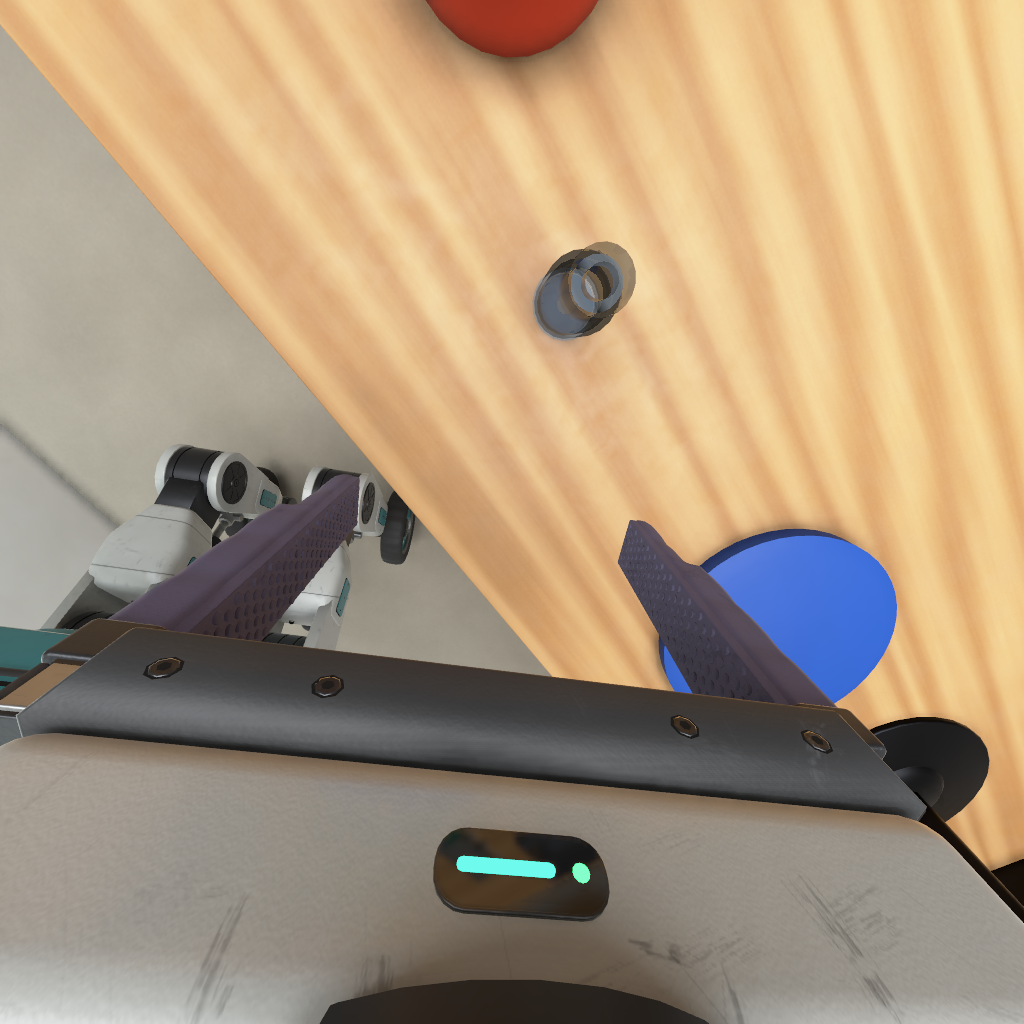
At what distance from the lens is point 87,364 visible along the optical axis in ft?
3.70

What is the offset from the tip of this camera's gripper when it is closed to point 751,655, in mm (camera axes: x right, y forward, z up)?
(72, -93, -34)

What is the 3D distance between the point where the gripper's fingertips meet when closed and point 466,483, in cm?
29.3

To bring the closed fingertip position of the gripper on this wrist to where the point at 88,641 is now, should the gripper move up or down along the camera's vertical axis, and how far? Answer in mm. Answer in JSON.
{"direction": "down", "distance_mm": 19}

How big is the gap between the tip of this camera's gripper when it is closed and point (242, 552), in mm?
112

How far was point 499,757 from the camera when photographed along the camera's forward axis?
0.06 m

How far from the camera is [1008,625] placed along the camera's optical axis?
0.59 m

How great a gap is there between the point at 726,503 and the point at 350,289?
472 millimetres

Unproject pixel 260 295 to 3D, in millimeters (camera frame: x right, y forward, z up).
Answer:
(-246, 421, 212)

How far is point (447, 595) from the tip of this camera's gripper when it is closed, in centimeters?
124.4

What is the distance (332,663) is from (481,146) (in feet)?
1.54

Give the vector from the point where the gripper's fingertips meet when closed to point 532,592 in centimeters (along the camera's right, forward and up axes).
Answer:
(3.5, 34.1, -9.8)

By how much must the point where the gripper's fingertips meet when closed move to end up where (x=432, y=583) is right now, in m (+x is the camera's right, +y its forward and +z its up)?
(-0.248, 1.180, -0.226)

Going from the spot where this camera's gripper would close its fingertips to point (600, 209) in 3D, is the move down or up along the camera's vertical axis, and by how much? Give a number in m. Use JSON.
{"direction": "up", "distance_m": 0.288}

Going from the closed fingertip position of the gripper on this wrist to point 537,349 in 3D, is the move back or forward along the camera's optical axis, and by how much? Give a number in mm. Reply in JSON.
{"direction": "forward", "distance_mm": 237}

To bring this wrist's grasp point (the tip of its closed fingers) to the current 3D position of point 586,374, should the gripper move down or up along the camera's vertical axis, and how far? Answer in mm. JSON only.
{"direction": "up", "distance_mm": 150}

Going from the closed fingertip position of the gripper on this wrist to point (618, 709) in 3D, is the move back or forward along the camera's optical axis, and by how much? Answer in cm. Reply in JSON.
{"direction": "back", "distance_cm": 13.5}

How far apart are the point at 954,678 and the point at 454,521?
0.75 m

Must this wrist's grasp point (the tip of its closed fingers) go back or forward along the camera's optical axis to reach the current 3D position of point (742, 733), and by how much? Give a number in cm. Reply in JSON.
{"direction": "back", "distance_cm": 13.5}

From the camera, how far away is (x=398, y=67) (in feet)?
1.19
